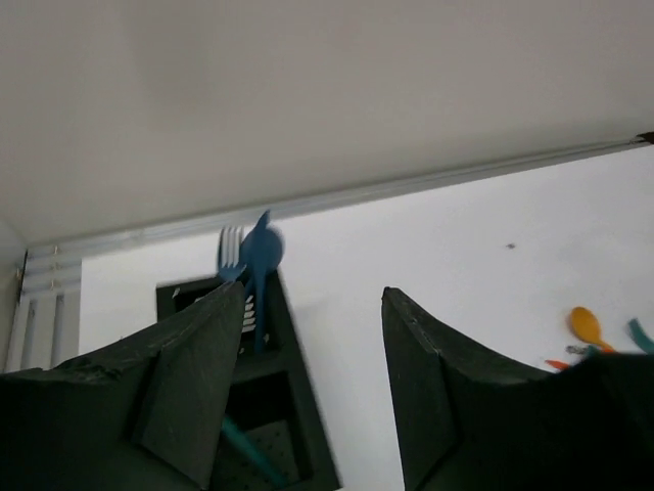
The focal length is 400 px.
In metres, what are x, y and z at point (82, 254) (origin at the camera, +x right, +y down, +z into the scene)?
(-0.328, 0.007, 0.532)

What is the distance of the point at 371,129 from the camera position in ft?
1.93

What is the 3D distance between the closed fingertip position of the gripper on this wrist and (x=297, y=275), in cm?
37.4

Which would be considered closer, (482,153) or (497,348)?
(497,348)

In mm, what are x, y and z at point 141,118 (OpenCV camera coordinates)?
(-216, -152, 463)

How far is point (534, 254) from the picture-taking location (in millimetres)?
576

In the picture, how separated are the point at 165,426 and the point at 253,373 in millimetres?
221

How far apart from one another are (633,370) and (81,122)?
1.742ft

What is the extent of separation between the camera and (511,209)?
2.095 feet

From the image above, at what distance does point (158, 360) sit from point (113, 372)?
0.01m

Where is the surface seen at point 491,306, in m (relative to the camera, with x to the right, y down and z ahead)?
(0.209, 0.073, 0.510)

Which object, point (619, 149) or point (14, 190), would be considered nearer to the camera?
point (14, 190)

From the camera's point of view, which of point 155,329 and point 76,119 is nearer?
point 155,329

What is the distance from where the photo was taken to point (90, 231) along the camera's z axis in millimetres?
559

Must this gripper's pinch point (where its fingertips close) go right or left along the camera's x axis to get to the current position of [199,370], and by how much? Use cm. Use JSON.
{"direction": "left", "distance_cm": 2.6}

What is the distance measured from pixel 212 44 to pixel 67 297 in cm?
34.4

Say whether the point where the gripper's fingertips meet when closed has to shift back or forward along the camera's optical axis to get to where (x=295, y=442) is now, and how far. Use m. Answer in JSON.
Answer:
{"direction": "forward", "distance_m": 0.168}

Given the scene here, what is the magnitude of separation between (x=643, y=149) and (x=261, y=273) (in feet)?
2.78

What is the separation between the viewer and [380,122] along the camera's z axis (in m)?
0.58

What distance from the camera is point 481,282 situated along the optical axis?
535 mm

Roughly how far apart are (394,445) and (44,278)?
1.531 ft

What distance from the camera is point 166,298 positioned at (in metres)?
0.33

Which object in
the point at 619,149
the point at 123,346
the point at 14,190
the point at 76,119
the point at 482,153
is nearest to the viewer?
the point at 123,346

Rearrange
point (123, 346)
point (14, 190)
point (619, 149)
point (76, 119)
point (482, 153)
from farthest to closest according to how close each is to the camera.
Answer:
point (619, 149), point (482, 153), point (14, 190), point (76, 119), point (123, 346)

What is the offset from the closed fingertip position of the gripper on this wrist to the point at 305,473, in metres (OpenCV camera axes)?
(-0.009, 0.141, 0.130)

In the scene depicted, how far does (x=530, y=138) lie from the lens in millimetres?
724

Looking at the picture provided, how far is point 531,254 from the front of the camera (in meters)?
0.58
